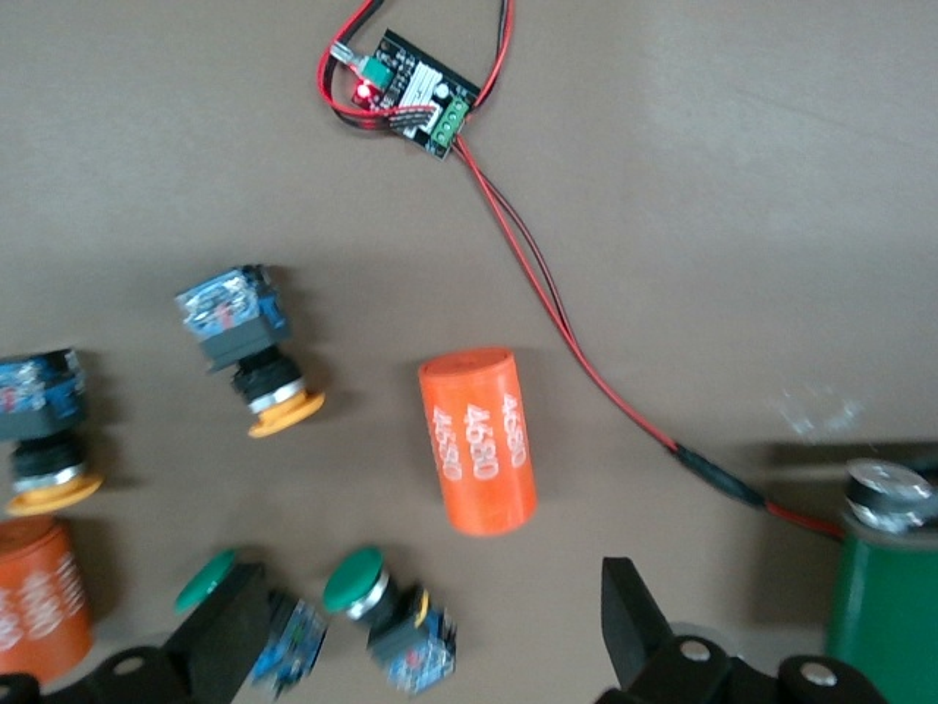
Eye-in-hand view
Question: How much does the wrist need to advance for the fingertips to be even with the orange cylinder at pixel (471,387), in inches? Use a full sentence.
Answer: Along where the gripper points, the separation between its tips and the orange cylinder at pixel (471,387) is 3.7in.

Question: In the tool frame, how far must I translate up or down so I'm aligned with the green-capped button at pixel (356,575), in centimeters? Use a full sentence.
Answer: In the gripper frame, the vertical correction needed to align with the green-capped button at pixel (356,575) is 6.6cm down.

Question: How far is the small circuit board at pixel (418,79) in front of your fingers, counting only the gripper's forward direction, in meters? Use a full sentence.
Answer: Along the gripper's pointing direction, the small circuit board at pixel (418,79) lies ahead of the fingertips by 0.102m.

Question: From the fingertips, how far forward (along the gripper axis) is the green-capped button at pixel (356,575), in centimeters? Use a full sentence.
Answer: For the fingertips to be even with the green-capped button at pixel (356,575), the arm must advance 13.4cm.

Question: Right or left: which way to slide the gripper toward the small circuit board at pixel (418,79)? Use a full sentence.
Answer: Relative to my fingers, the small circuit board at pixel (418,79) is on my left.

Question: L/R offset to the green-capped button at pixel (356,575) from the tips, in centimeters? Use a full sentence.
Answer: The TCP must translate sideways to align with the green-capped button at pixel (356,575), by 5.3cm left.

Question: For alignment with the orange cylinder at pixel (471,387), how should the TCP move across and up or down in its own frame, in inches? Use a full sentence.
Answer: To center the orange cylinder at pixel (471,387) on the tool axis, the gripper moves 0.4in right and 1.6in up.

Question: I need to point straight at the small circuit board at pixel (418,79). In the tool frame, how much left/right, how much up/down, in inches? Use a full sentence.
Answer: In the gripper's frame, pointing the fingers straight at the small circuit board at pixel (418,79) calls for a shift of 0.6in left and 7.0in up.

